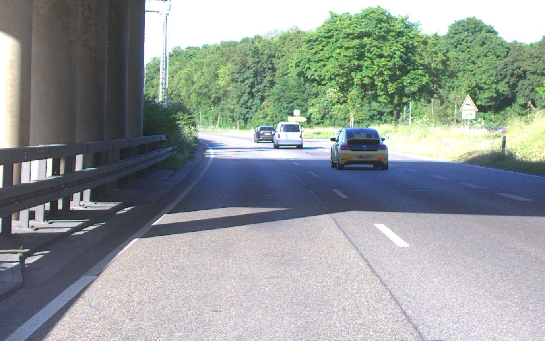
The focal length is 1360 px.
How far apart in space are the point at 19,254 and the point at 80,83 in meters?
9.81

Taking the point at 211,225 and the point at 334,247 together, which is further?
the point at 211,225

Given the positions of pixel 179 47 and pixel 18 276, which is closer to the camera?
pixel 18 276

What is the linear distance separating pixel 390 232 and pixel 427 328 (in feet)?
31.4

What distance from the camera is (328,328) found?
1057 cm

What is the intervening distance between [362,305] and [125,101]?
80.3 ft

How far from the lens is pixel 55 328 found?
34.7ft

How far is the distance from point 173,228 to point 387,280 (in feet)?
24.0

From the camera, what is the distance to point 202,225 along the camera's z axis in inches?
858

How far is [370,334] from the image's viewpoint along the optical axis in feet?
33.7

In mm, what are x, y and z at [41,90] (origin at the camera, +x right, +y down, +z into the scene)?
(-3458, -1192, 20457)

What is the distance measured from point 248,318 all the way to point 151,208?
16.0 metres

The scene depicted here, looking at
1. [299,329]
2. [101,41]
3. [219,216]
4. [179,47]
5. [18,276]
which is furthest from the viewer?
[179,47]

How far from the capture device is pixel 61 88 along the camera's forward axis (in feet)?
82.6

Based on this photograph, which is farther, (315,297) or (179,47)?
(179,47)

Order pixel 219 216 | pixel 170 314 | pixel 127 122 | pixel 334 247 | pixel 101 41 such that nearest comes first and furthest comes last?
pixel 170 314 < pixel 334 247 < pixel 219 216 < pixel 101 41 < pixel 127 122

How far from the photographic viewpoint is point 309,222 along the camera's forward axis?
22.5 metres

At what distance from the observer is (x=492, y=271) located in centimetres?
1465

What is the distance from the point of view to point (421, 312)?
11.4 m

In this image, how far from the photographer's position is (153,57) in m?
41.2

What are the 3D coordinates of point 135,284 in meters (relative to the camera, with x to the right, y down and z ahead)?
(-1.37, 1.12, 13.61)

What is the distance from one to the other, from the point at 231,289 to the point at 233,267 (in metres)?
1.94

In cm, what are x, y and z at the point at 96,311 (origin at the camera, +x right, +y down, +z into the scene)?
(-149, 118, 1158)
